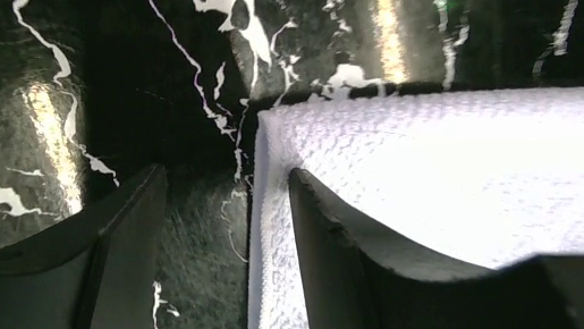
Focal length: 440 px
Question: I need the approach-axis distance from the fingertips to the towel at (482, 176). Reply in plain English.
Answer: Along the gripper's pointing direction, the towel at (482, 176) lies ahead of the fingertips by 0.014 metres.

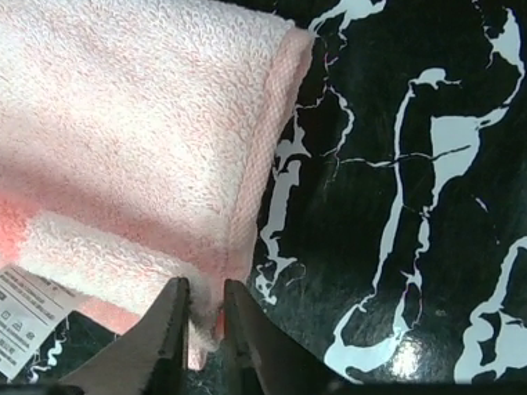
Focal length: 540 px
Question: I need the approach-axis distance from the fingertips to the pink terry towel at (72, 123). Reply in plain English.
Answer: Along the gripper's pointing direction, the pink terry towel at (72, 123) lies ahead of the fingertips by 0.056 metres.

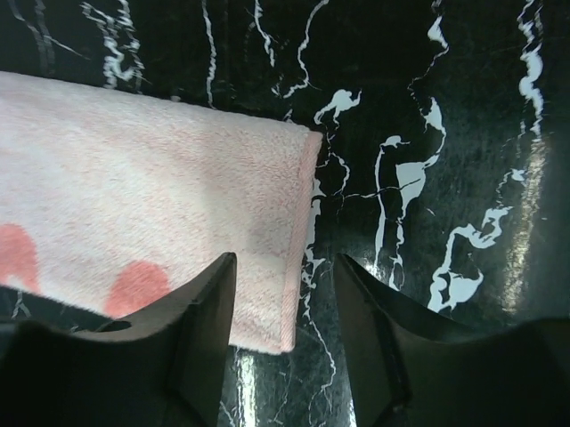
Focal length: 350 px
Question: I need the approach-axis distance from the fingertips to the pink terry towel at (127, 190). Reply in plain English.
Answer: Along the gripper's pointing direction, the pink terry towel at (127, 190) lies ahead of the fingertips by 0.038 metres.

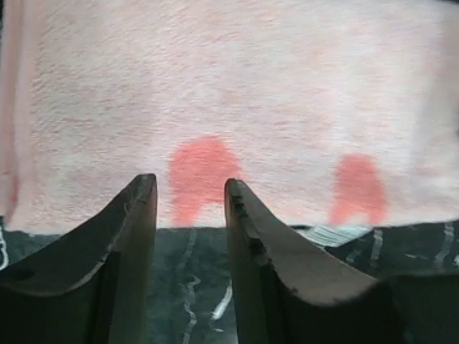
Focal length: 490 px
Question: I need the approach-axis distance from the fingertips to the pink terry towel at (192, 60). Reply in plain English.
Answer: Along the gripper's pointing direction, the pink terry towel at (192, 60) lies ahead of the fingertips by 0.064 metres.

